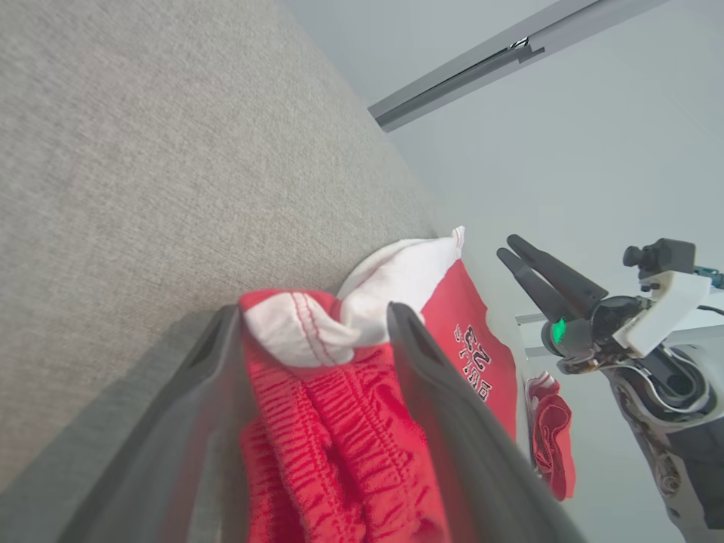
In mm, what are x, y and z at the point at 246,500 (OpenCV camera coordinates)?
(-39, 77, 118)

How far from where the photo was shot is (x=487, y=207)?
2.720ft

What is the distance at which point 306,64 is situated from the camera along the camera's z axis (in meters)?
0.241

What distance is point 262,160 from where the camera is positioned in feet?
0.569

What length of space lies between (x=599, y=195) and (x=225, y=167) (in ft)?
2.617

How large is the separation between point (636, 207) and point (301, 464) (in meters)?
0.845

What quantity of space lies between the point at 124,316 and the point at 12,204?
0.039 m

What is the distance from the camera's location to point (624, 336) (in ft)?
0.914

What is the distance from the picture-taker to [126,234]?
0.345 ft

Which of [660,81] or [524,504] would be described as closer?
[524,504]

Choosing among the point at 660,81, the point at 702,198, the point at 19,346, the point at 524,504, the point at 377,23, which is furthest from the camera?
the point at 702,198

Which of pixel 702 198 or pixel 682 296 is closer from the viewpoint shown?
pixel 682 296

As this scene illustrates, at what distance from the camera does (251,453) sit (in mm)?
108

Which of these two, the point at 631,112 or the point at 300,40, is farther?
the point at 631,112

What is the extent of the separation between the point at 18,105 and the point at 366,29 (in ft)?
1.671

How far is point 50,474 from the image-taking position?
0.245ft

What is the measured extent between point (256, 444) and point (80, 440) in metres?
0.047

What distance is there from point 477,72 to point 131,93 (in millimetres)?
578

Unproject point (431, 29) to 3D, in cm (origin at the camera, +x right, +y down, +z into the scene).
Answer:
(9.0, -32.3, 51.5)

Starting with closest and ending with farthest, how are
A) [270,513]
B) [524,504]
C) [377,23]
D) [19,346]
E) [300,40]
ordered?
1. [524,504]
2. [19,346]
3. [270,513]
4. [300,40]
5. [377,23]

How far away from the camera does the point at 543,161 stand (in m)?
0.740

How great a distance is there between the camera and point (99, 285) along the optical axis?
0.094m

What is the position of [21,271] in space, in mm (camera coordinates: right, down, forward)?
(-82, 0, 80)
